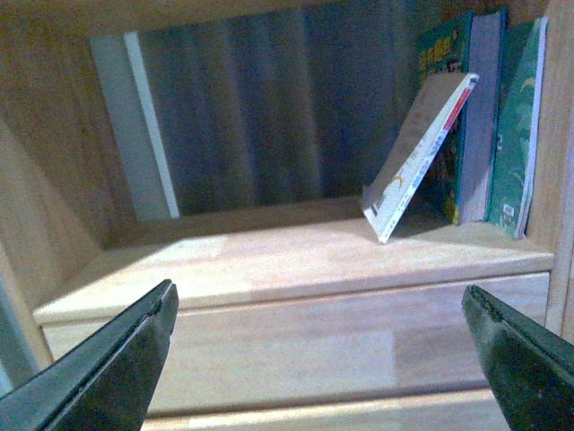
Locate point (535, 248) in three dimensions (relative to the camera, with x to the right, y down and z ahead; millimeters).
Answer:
(270, 30, 384)

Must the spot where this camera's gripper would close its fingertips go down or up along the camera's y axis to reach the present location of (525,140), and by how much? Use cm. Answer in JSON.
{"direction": "up", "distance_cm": 10.4}

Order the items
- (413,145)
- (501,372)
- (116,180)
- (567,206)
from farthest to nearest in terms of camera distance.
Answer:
(116,180), (413,145), (567,206), (501,372)

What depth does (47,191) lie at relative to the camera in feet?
1.481

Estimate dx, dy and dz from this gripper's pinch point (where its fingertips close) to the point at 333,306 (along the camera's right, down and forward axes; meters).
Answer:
(0.041, 0.071, 0.282)

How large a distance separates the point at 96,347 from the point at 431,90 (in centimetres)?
46.7

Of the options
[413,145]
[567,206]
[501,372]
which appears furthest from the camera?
[413,145]

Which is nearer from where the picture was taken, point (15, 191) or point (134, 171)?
point (15, 191)

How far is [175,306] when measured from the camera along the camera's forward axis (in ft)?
0.336

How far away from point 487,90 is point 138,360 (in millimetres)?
444

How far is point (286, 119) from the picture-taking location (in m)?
0.667

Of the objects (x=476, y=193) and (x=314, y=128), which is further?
(x=314, y=128)

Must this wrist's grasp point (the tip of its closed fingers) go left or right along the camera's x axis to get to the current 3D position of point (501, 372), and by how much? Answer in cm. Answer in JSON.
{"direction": "right", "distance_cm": 4.3}

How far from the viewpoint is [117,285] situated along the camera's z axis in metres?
0.437

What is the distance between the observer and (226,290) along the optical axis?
38.8 cm

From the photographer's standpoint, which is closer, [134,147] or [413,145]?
[413,145]

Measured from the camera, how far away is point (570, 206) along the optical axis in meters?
0.346

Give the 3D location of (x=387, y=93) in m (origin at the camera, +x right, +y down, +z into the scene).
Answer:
(0.184, -0.231, 0.649)

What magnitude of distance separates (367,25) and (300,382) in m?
0.571

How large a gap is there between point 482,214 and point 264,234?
0.965ft

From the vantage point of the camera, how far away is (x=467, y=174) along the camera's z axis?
0.430m

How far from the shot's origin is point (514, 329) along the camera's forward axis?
0.081 m

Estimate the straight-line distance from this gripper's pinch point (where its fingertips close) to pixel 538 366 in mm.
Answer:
53

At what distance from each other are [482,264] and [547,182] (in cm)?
10.4

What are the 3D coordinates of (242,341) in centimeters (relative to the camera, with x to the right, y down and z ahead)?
(-4.9, 13.6, 40.1)

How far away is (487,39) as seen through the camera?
0.377 metres

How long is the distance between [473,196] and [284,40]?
0.408 metres
